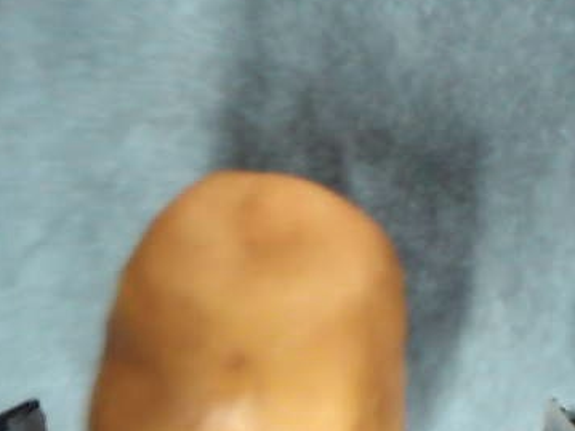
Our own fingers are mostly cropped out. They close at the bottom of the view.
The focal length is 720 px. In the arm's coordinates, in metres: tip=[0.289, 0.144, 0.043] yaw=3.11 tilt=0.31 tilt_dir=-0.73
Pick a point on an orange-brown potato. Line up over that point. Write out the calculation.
Orange-brown potato: at (249, 407)
Going straight down, the gripper lands at: (308, 421)
Gap right in the image ≈ -0.004 m
Gap up in the image ≈ 0.010 m
Image right, in the arm's axes = (cos(yaw), sin(yaw)) = (cos(3.11), sin(3.11)) = (-1.000, 0.032)
Image up, in the arm's axes = (-sin(yaw), cos(yaw)) = (-0.032, -1.000)
Move = gap right × image right + gap up × image up = -0.004 × (-1.000, 0.032) + 0.010 × (-0.032, -1.000) = (0.004, -0.010) m
Target = tip + move = (0.289, 0.144) + (0.004, -0.010) = (0.293, 0.134) m
Distance to move = √(0.004² + (-0.010)²) = 0.011 m
Lined up before moving (within 0.02 m)? 0.011 < 0.02, so yes
